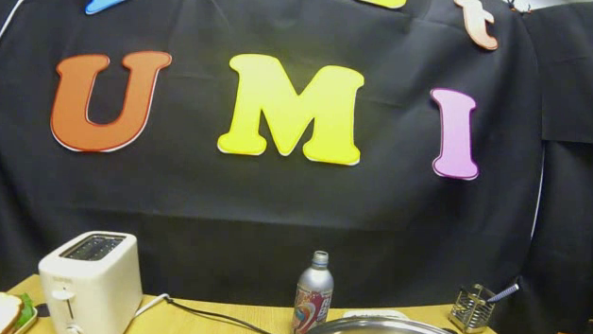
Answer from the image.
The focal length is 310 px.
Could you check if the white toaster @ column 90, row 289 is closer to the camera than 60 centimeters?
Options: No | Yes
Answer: Yes
